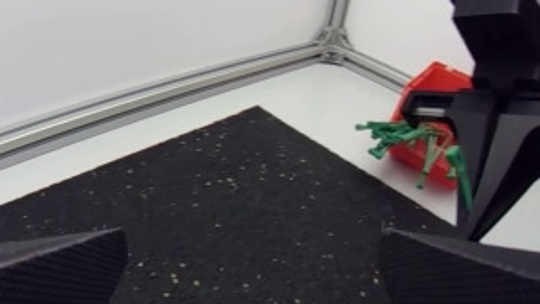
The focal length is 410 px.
the spot at (182, 220) distance to camera = 436 millimetres
camera range to the spot at (344, 261) = 428 millimetres
the spot at (45, 38) farther than the spot at (465, 288) by = 398 millimetres
estimated depth of the spot at (539, 47) = 185 millimetres
the spot at (90, 6) camera range = 494 millimetres
